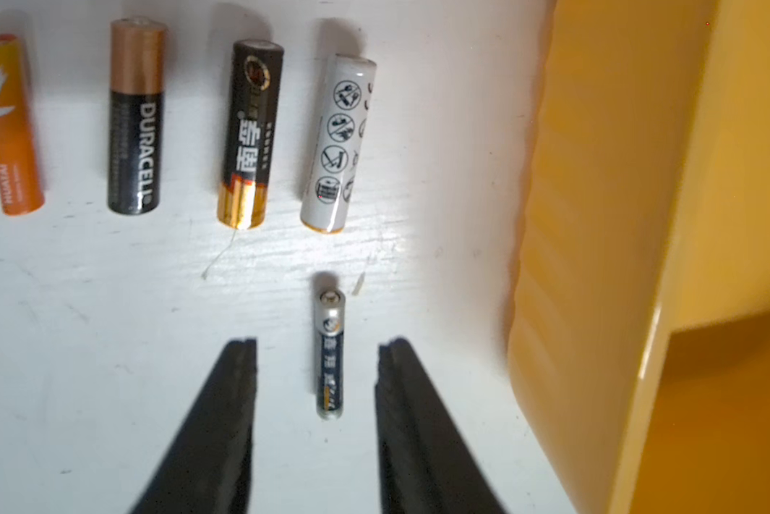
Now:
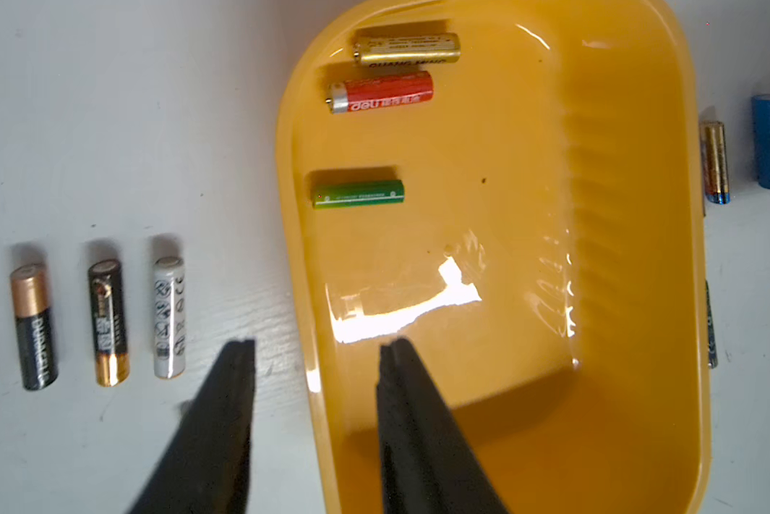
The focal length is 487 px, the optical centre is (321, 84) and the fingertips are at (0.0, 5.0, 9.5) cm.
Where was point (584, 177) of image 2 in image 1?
out of view
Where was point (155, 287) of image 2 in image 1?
[334, 90]
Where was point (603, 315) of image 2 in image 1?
out of view
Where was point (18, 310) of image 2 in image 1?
[119, 81]
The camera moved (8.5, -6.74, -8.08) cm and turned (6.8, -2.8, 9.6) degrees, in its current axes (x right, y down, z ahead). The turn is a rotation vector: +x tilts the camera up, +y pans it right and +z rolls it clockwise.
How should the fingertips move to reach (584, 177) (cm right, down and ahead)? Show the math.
Same point in image 1: out of view, so can't triangulate
Estimated depth ≈ 24.0 cm
Right of the camera ≈ 13.0 cm
Down from the camera ≈ 4.3 cm
Offset = (right, down, depth) - fingertips = (13.0, 4.3, 24.0) - (0.0, 5.0, 9.5) = (13.0, -0.7, 14.5) cm
Would the fingertips close on that exact spot? no
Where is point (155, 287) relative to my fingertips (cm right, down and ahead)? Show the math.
Same point in image 1: (334, 90)
Lens distortion: small
Without the rotation = (334, 90) rotated by (-6.8, 2.8, -9.6) degrees = (364, 144)
Disparity in x = 364 - 155 = 209 px
Pixels from centre = 364 - 321 = 43 px
Depth = (focal length * move right - pixels from centre * move ahead) / disparity = (487 * 8.5 - 43 * (-8.08)) / 209 = (4139.5 - (-347.44)) / 209 = 4486.94 / 209 = 21.5 cm
Right of the camera ≈ -7.3 cm
Down from the camera ≈ 8.4 cm
Offset = (right, down, depth) - fingertips = (-7.3, 8.4, 21.5) - (0.0, 5.0, 9.5) = (-7.3, 3.4, 12.0) cm
Would the fingertips close on that exact spot? no
